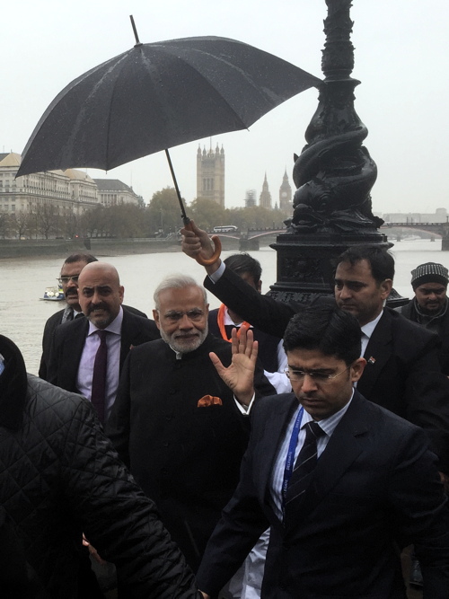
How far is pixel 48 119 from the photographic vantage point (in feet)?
9.22

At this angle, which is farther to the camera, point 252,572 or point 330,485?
point 252,572

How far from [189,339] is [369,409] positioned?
0.93 m

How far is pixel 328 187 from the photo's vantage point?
4516 mm

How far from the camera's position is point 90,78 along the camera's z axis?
274cm

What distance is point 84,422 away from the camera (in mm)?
1448

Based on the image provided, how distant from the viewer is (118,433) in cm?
263

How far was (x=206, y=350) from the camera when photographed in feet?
8.63

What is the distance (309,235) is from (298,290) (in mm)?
346

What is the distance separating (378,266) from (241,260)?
1.16 m

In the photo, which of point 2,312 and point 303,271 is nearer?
point 303,271

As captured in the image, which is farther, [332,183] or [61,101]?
[332,183]

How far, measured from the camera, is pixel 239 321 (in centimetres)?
346

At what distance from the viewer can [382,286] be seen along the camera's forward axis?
8.61 ft

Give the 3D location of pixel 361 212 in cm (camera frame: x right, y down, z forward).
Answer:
(86, -55, 464)

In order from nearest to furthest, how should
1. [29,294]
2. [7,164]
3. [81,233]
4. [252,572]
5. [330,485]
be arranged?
[330,485] < [252,572] < [29,294] < [7,164] < [81,233]

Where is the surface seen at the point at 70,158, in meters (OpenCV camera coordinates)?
(-0.58, -0.53, 2.76)

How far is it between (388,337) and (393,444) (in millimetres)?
771

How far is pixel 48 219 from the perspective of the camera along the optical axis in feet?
244

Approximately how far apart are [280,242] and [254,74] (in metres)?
1.81

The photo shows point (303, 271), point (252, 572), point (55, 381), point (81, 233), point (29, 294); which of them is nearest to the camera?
point (252, 572)

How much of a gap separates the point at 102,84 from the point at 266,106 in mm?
638

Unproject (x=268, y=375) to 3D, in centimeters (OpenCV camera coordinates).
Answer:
(16, 29, 275)
